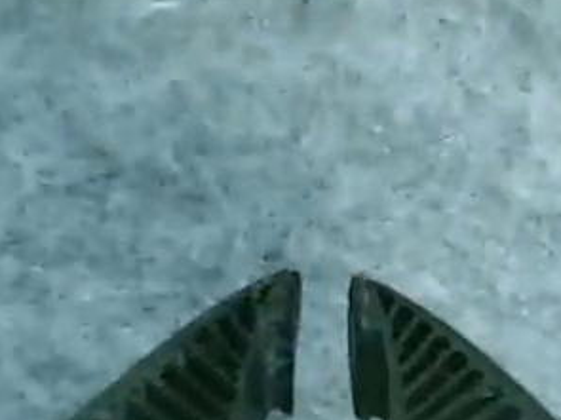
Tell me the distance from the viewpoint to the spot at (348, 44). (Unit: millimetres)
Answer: 137 millimetres.
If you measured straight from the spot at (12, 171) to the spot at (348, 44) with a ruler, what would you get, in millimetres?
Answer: approx 56 millimetres
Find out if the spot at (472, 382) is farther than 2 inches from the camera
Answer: Yes.
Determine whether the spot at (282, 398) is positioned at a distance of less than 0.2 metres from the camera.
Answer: Yes.
